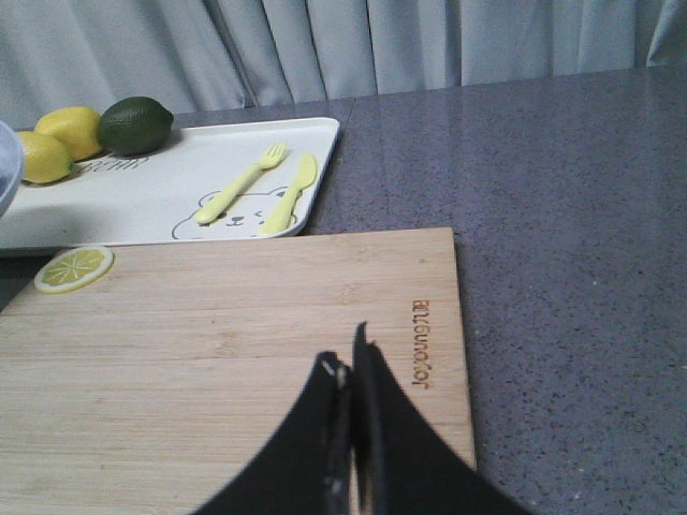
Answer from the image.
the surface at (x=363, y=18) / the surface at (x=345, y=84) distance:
8.7 centimetres
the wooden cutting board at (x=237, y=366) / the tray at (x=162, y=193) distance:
29.7 centimetres
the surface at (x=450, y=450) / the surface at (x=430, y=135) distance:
54.3 centimetres
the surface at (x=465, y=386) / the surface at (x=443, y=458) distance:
21.1 centimetres
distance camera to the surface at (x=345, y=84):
72.8 centimetres
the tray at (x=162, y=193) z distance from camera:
54.9 centimetres
